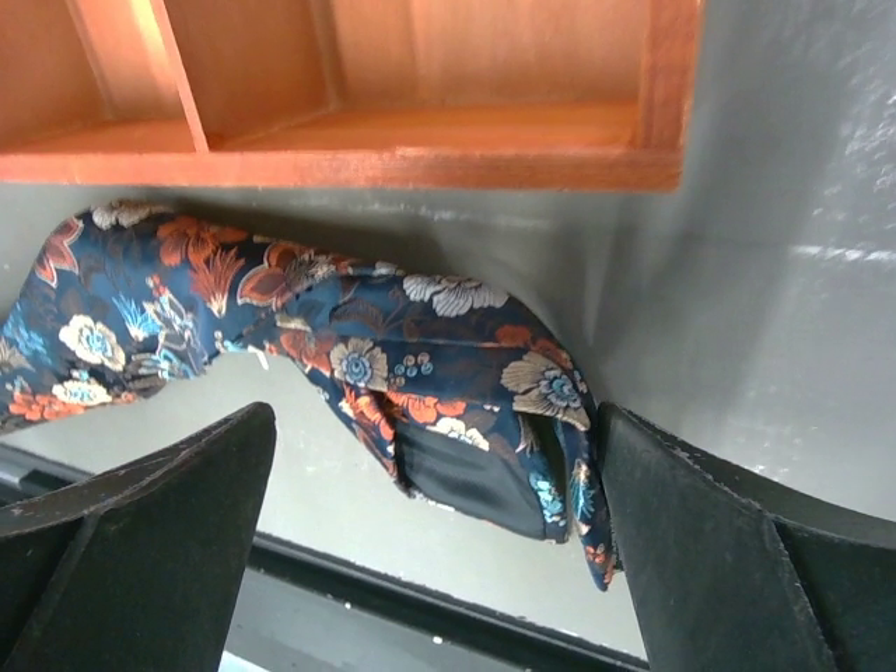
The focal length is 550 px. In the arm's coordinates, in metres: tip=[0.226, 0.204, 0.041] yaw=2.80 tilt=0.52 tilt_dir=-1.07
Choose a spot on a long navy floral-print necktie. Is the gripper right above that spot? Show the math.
Long navy floral-print necktie: at (437, 367)
Spot straight below the gripper: (474, 358)
Gap right in the picture ≈ -0.001 m
Gap up in the picture ≈ 0.015 m
Picture right, in the arm's axes = (cos(yaw), sin(yaw)) = (cos(2.80), sin(2.80)) = (-0.942, 0.335)
Picture up, in the arm's axes = (-sin(yaw), cos(yaw)) = (-0.335, -0.942)
Move = gap right × picture right + gap up × picture up = -0.001 × (-0.942, 0.335) + 0.015 × (-0.335, -0.942) = (-0.004, -0.014) m
Target = tip + move = (0.226, 0.204) + (-0.004, -0.014) = (0.222, 0.190) m
Distance to move = √((-0.004)² + (-0.014)²) = 0.015 m
Lined up (within 0.02 m)? 0.015 < 0.02, so yes
